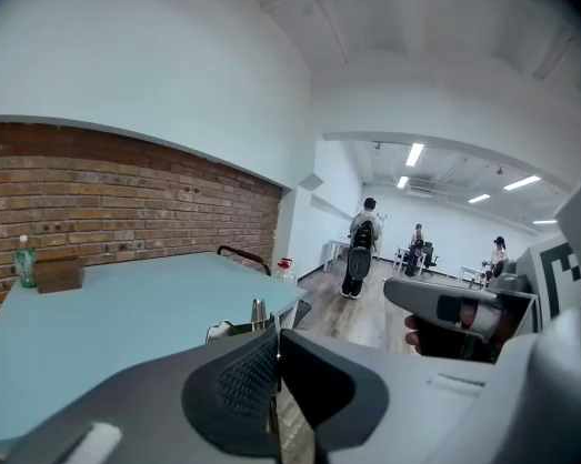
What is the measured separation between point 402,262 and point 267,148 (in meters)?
5.527

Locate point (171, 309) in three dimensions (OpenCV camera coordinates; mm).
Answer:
(-394, 253, 442)

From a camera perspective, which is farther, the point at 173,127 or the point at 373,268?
the point at 373,268

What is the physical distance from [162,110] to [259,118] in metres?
0.759

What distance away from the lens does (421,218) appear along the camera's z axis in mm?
5225

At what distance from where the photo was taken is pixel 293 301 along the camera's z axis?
699 millimetres

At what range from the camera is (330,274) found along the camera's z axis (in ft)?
11.443

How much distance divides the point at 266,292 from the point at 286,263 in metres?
0.786

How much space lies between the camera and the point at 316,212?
9.520 feet

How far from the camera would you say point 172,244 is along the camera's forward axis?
894 mm

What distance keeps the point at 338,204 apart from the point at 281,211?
1966 millimetres

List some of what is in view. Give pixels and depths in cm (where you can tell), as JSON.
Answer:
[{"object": "green bottle", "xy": [26, 262]}, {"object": "light blue table", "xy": [90, 331]}, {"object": "person", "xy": [361, 253], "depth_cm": 227.8}, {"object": "brown box", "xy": [59, 273]}]

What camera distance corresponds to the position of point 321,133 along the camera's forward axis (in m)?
1.794

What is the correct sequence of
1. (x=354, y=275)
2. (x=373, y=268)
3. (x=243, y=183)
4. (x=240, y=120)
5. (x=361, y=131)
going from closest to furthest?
(x=240, y=120) → (x=243, y=183) → (x=361, y=131) → (x=354, y=275) → (x=373, y=268)

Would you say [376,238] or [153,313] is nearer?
[153,313]

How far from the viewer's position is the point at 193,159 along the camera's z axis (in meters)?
0.935

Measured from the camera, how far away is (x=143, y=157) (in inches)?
26.09

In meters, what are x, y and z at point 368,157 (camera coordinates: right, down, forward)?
(2.154, -2.088, 4.302)
